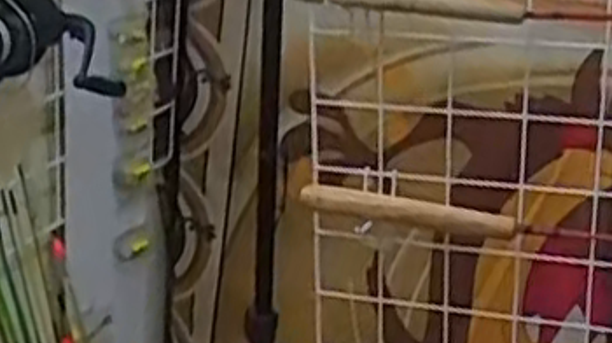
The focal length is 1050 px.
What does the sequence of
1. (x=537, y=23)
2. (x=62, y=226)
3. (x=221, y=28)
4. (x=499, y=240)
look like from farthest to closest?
(x=221, y=28)
(x=62, y=226)
(x=499, y=240)
(x=537, y=23)

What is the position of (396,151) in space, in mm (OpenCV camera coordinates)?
(82, -18, 954)

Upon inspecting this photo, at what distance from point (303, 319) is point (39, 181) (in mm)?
302

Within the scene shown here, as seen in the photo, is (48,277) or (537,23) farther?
(48,277)

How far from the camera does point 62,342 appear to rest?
0.909 meters

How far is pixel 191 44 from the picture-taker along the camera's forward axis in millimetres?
1049

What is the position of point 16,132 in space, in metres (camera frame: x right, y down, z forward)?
(-0.228, -0.031, 0.828)

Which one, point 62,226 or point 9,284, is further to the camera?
point 62,226

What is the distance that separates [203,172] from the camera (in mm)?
1092

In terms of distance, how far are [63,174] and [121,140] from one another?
0.062 m

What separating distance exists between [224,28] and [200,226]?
0.200 metres

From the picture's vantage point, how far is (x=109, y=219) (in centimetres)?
94.1

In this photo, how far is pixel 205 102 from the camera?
1066 millimetres

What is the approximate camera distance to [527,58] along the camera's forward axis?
84.2 cm

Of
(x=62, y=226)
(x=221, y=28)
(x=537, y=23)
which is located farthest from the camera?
(x=221, y=28)

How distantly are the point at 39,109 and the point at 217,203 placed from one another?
280 mm

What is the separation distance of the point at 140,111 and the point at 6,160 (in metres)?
0.164

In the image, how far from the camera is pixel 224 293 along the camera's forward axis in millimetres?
1079

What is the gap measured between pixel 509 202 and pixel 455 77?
0.434ft

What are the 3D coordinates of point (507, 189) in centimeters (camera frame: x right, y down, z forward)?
(16.4, 1.5, 85.0)

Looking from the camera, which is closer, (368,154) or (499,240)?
(499,240)

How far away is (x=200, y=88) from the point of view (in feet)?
3.484

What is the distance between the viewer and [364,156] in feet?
3.311
